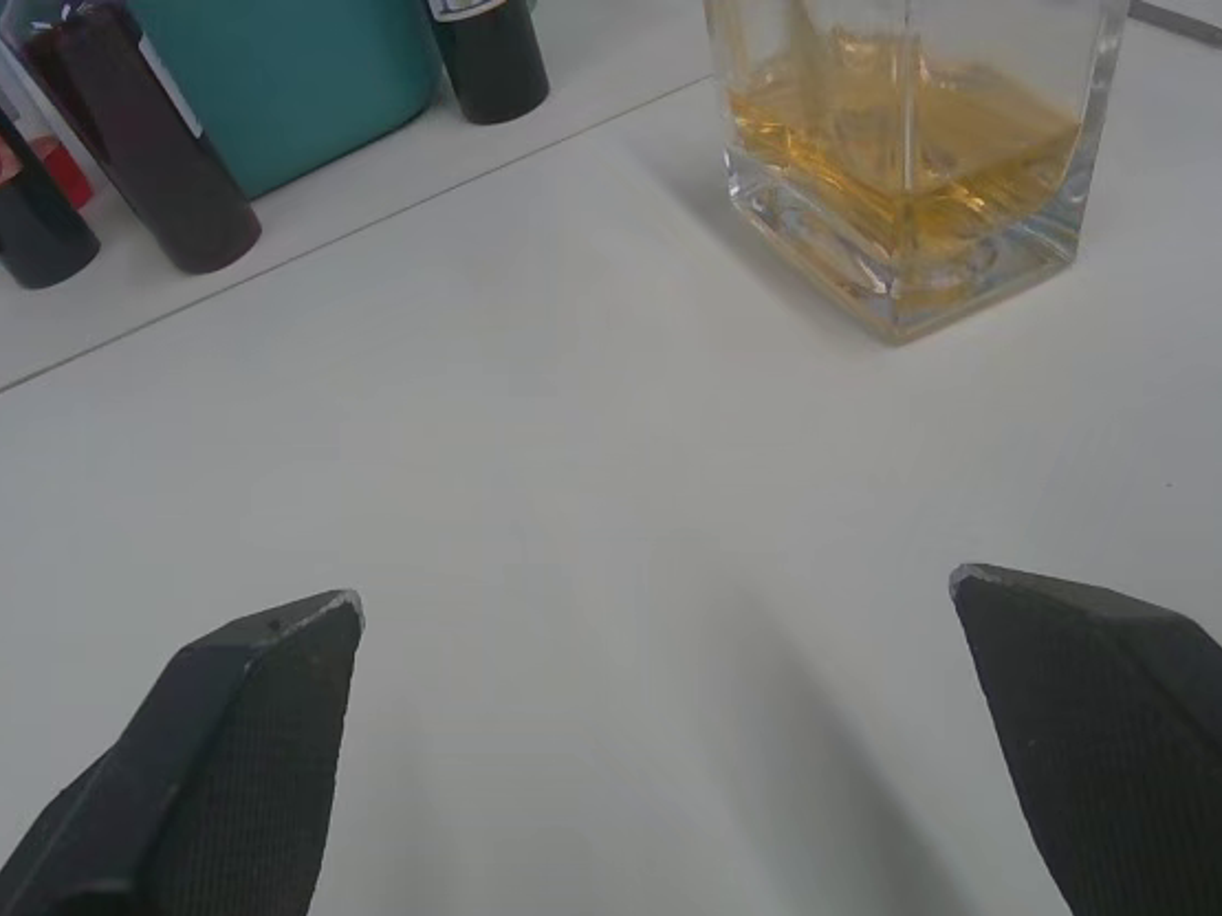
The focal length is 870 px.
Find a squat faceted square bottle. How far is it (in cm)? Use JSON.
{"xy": [914, 137], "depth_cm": 18.3}
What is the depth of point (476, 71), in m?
0.329
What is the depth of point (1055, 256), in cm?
20.9
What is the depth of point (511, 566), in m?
0.191
